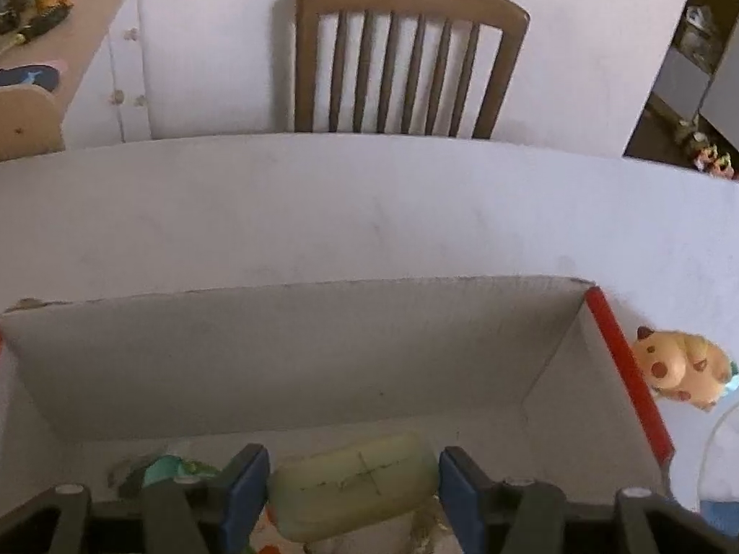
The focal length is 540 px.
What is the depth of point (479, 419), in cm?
31.0
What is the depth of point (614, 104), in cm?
124.2
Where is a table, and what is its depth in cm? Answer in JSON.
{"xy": [369, 201], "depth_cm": 42.9}
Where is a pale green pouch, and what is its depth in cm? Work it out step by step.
Pixel: (355, 490)
Edge pixels: (344, 445), (363, 527)
Span in the image = √((363 − 344)² + (527 − 445)²) = 84 px
Actual span ≈ 2.3 cm
Depth = focal length × actual span / span in the image = 540 × 2.3 / 84 = 14.8 cm
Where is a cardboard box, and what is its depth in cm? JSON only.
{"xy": [297, 345], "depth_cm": 24.2}
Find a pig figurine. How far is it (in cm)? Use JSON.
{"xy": [683, 367], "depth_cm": 31.3}
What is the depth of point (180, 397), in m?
0.254
